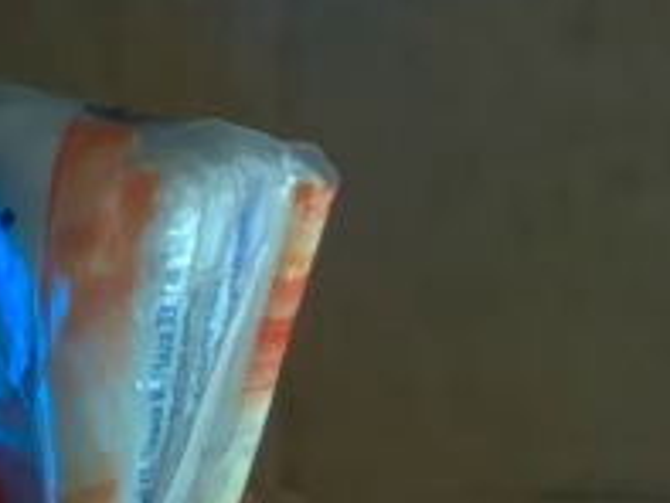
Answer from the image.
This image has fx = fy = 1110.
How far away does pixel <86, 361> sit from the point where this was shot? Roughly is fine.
80mm.

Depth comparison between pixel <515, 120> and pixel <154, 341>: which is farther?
Pixel <515, 120>.

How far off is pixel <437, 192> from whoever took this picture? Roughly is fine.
211mm.

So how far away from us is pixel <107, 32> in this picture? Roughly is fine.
207mm.

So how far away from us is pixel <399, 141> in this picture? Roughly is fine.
208mm.

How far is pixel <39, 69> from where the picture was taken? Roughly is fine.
211mm.

